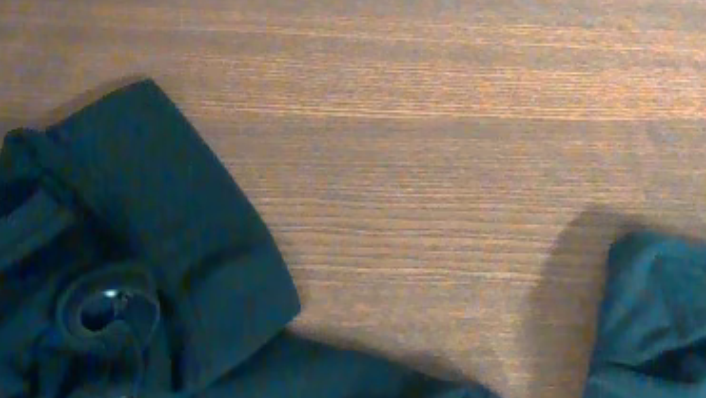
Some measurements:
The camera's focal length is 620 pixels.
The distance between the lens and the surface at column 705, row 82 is 375 mm.
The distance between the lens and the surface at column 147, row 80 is 414 mm.
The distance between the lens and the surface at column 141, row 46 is 432 mm.
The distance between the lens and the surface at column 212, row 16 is 431 mm.
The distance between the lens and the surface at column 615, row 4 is 396 mm.
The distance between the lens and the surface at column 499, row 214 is 371 mm.
